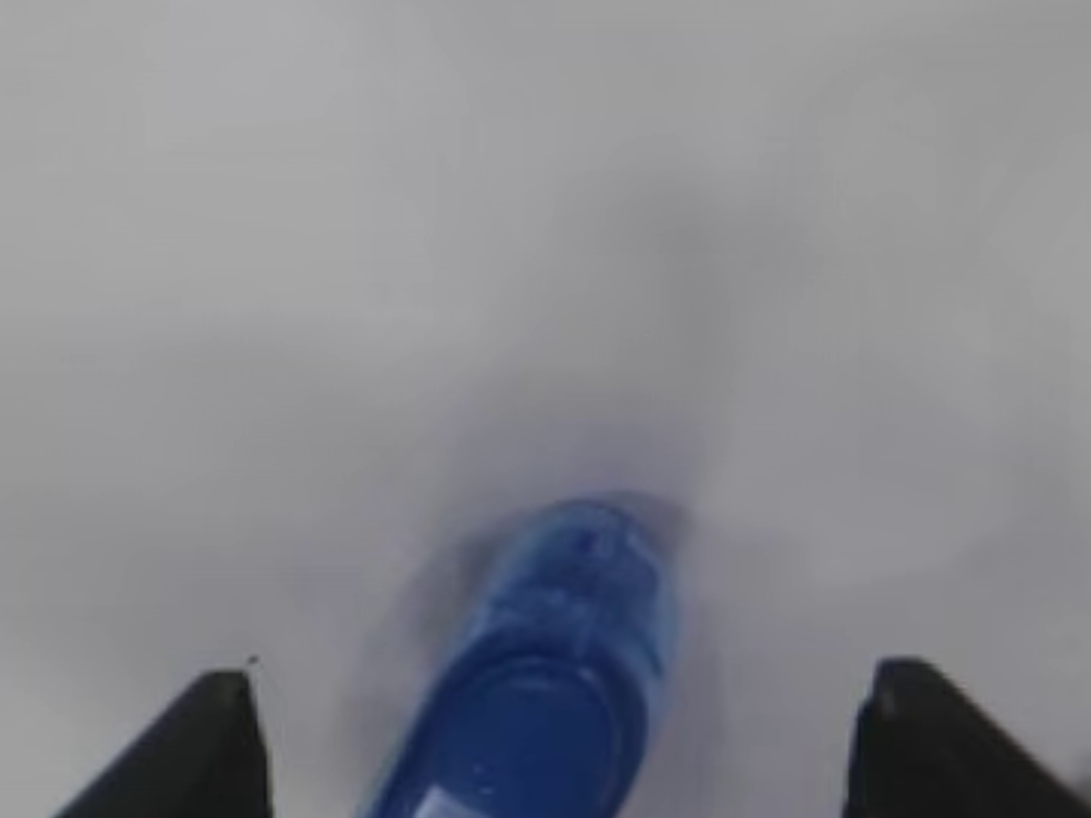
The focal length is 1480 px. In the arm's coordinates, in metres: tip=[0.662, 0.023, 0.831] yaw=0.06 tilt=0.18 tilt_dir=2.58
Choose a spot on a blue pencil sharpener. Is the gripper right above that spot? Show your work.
Blue pencil sharpener: at (528, 716)
Where the gripper would land: (552, 686)
Error right in the picture ≈ -0.002 m
Error up in the picture ≈ -0.003 m
Picture right, in the arm's axes = (cos(yaw), sin(yaw)) = (cos(0.06), sin(0.06)) = (0.998, 0.060)
Picture up, in the arm's axes = (-sin(yaw), cos(yaw)) = (-0.060, 0.998)
Move = error right × picture right + error up × picture up = -0.002 × (0.998, 0.060) + (-0.003) × (-0.060, 0.998) = (-0.002, -0.003) m
Goal = tip + move = (0.662, 0.023) + (-0.002, -0.003) = (0.660, 0.020) m
Length of the move = √((-0.002)² + (-0.003)²) = 0.004 m
Lined up (within 0.02 m)? 0.004 < 0.02, so yes
